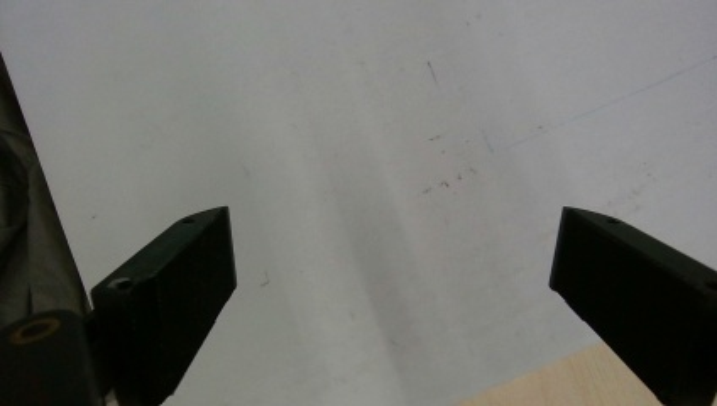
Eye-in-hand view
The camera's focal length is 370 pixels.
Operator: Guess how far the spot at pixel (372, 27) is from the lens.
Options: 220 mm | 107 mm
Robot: 220 mm
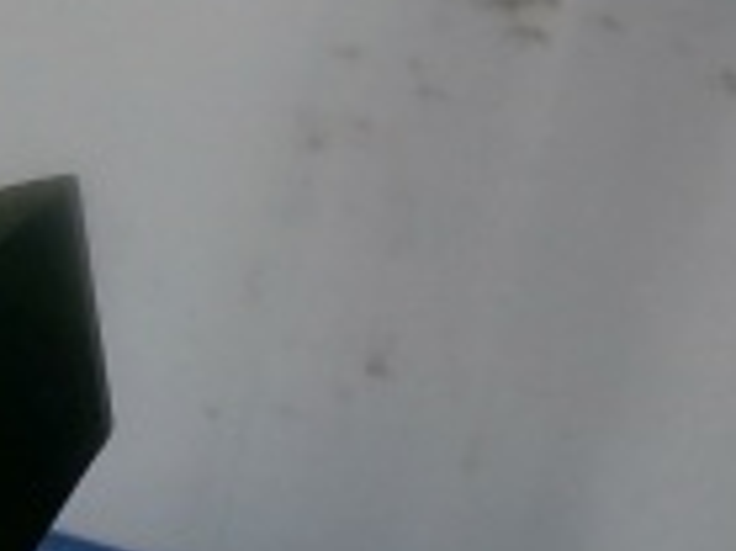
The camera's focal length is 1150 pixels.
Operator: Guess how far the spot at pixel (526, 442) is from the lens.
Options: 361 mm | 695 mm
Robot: 361 mm
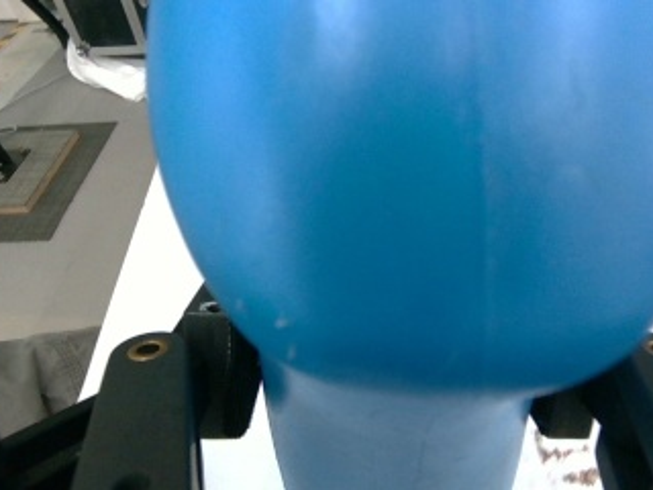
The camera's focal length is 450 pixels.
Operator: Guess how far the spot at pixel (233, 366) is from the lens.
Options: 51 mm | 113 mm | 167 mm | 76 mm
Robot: 76 mm
